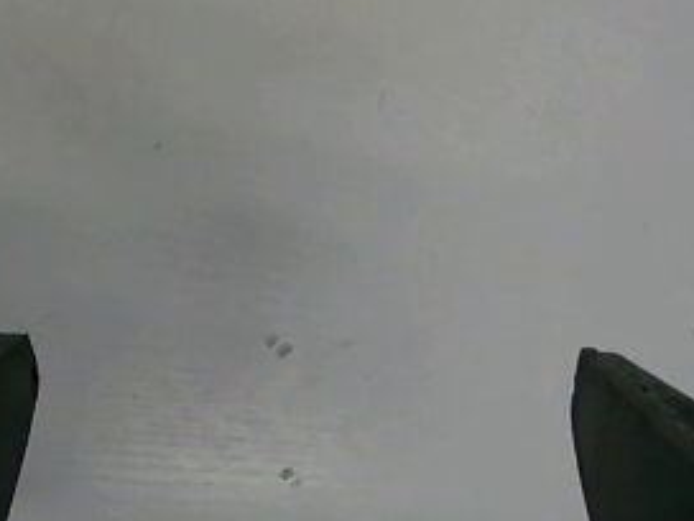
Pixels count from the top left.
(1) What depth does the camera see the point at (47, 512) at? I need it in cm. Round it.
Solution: 26 centimetres from the camera.
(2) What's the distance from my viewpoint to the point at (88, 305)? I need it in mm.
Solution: Looks like 246 millimetres.
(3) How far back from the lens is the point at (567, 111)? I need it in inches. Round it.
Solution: The point at (567, 111) sits about 12 inches away.
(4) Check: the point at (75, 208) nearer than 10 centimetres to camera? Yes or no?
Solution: No
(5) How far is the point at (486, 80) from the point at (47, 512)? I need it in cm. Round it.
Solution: ~17 centimetres
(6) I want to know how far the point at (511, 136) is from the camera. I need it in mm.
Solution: Its depth is about 293 millimetres.
